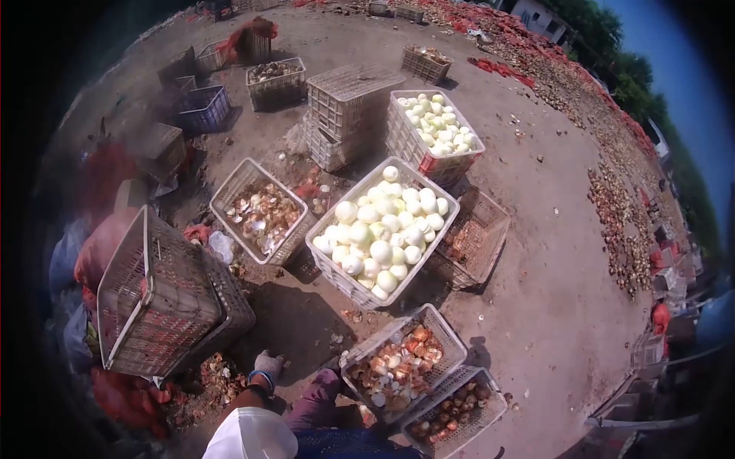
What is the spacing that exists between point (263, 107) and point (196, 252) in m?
1.483

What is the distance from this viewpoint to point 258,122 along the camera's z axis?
1.522m

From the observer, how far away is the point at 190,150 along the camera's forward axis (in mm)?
1299

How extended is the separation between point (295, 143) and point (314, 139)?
0.241 meters

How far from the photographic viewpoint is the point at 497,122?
232.0cm

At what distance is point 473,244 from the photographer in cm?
152.0

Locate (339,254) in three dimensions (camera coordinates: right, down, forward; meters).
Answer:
(-0.155, 0.056, 0.746)

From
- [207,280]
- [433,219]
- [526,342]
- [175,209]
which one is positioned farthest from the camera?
[526,342]

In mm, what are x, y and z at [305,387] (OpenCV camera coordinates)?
(-447, 812, 1029)

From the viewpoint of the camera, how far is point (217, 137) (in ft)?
4.636

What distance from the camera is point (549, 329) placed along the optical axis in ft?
4.662

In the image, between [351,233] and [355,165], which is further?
[355,165]

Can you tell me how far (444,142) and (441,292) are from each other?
83.7cm

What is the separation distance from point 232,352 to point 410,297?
1100 millimetres

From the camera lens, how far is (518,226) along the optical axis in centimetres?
172.9

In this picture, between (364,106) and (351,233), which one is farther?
(364,106)

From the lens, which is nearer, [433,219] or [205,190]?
[433,219]

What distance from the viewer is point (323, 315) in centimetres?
119.2

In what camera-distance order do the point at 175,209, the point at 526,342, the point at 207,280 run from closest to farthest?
the point at 207,280, the point at 175,209, the point at 526,342

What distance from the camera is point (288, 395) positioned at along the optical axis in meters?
1.003

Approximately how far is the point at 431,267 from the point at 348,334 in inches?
23.41

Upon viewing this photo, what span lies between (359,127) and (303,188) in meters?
0.515

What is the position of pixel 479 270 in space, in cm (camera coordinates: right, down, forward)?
(52.1, 19.2, 126.2)
